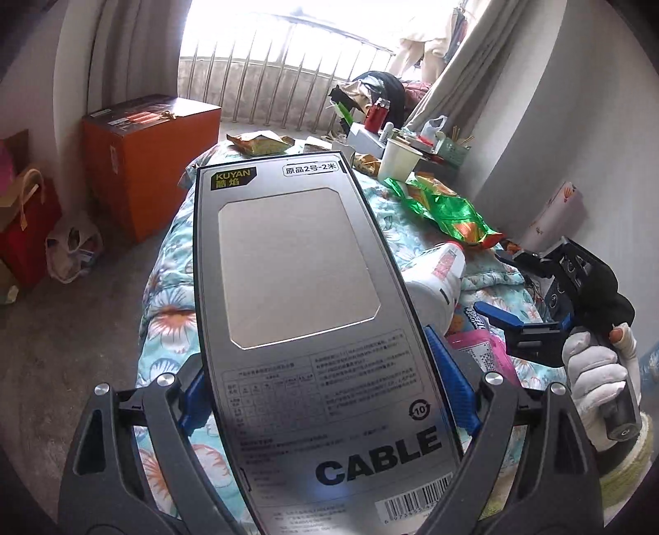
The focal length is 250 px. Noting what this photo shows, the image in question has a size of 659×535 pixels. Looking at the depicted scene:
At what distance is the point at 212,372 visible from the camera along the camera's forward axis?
0.07 meters

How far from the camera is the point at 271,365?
0.07 meters

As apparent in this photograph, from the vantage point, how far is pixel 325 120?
216.2cm

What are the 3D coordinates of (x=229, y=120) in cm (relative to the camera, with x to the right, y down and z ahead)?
(-91.8, -126.9, 188.7)

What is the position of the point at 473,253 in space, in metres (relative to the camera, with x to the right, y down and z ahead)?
(0.244, -0.014, 0.387)

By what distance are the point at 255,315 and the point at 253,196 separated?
5.2 centimetres

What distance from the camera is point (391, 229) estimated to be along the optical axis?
0.35 metres

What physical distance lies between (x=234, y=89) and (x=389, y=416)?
7.801ft

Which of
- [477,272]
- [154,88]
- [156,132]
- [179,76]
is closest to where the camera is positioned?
[477,272]

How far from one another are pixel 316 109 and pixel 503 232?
1918 millimetres

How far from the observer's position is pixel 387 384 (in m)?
0.08

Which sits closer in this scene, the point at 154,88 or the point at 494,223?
the point at 154,88

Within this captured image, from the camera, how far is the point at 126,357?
0.49m

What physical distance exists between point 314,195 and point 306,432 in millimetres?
93

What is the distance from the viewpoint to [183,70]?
1.38m

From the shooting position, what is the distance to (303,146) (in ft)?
1.56

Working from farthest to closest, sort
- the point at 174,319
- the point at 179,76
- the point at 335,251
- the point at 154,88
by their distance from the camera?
the point at 179,76, the point at 154,88, the point at 174,319, the point at 335,251

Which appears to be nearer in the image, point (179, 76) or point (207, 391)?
point (207, 391)

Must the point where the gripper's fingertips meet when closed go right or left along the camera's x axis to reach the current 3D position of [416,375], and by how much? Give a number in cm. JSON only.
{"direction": "right", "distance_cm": 3.0}

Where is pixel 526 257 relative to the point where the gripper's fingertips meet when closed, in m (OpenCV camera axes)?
(0.168, -0.039, 0.040)

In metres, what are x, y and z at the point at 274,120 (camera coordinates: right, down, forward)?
(-0.530, -1.302, 2.028)

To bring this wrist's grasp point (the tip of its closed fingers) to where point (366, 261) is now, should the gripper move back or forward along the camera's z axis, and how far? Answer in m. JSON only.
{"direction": "back", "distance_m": 0.034}

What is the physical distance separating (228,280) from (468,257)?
1.294 feet

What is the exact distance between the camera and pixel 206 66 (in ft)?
4.69

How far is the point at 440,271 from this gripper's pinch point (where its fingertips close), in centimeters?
12.0

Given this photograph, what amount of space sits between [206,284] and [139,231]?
91.6 cm

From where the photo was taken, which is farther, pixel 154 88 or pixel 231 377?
pixel 154 88
